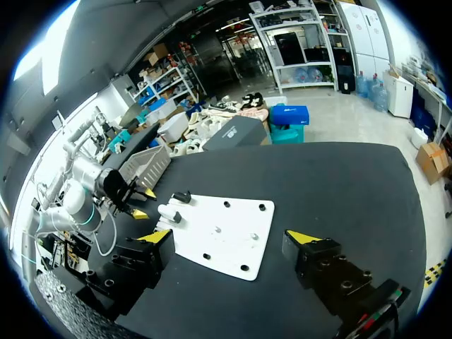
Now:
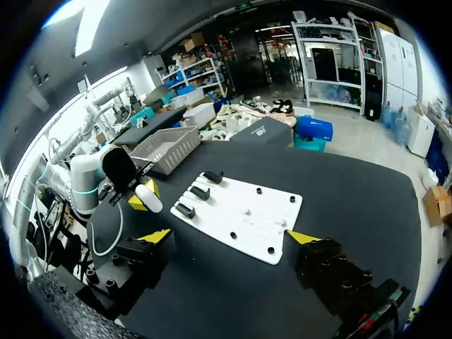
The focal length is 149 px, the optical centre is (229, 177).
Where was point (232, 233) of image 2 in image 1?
[204, 254]
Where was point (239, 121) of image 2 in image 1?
[210, 126]
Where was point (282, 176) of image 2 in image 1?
[251, 181]
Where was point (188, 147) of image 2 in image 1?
[159, 168]
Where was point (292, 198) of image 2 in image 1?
[261, 206]
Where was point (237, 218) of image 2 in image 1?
[209, 237]
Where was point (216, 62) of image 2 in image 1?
[182, 70]
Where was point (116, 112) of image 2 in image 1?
[94, 141]
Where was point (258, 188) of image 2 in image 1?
[225, 202]
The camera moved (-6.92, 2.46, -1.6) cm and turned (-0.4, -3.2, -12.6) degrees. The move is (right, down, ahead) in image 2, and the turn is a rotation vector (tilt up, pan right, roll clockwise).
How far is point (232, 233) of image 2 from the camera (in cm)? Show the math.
In image 1: (204, 254)
Lens distortion: too large to triangulate
Estimated depth ≈ 27.5 cm
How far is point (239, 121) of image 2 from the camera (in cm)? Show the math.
In image 1: (210, 126)
Lens distortion: small
Without the rotation = (210, 126) rotated by (0.4, 3.2, 12.6) degrees = (230, 123)
Disparity in x = 230 − 239 = -9 px, too small to triangulate
Estimated depth ≈ 101.3 cm
